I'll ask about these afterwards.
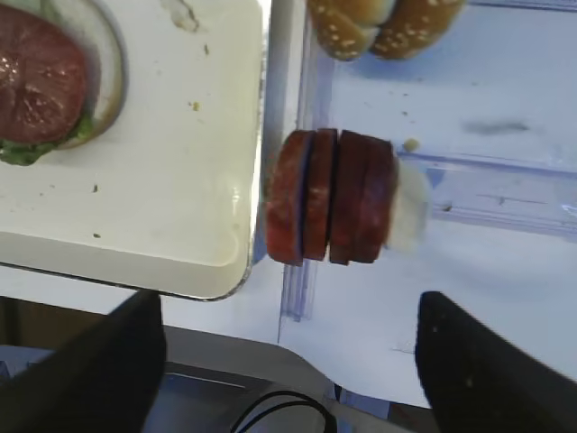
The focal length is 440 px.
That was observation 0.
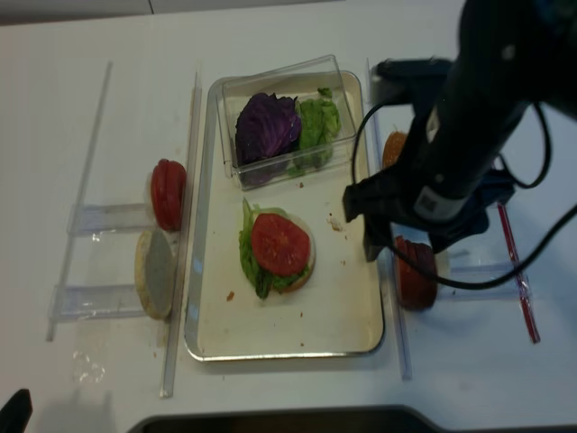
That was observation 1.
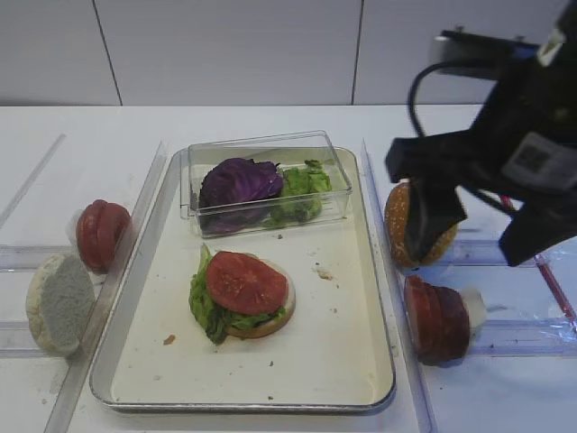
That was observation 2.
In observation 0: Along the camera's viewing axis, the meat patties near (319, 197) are 18.3 cm out.
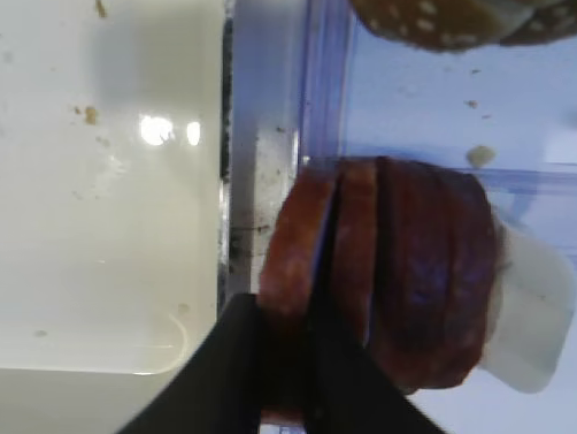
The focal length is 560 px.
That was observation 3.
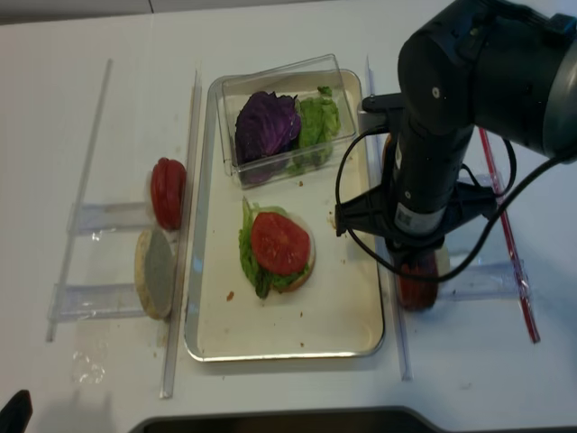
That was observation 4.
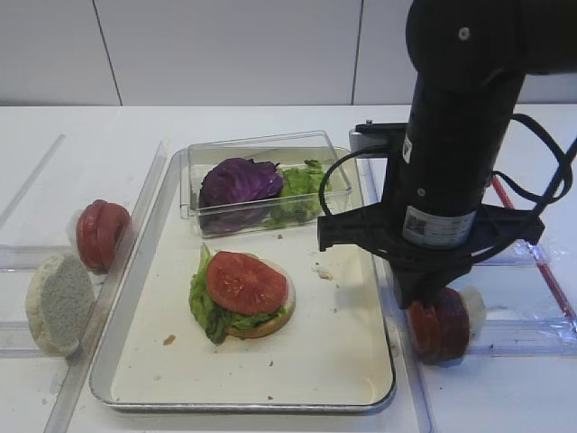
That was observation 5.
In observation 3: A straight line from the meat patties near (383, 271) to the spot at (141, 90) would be 8.7 cm long.
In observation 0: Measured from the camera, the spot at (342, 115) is 23.5 cm away.
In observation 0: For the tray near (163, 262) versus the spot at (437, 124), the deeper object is the tray near (163, 262).
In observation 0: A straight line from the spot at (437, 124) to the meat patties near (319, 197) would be 8.8 cm long.
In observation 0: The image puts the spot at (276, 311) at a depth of 27.3 cm.
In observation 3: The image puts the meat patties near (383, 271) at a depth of 12.7 cm.
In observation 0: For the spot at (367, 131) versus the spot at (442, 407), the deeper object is the spot at (367, 131).
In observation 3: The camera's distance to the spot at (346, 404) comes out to 7.9 cm.
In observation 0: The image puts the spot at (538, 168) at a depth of 22.7 cm.
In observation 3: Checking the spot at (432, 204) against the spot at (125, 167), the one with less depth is the spot at (432, 204).
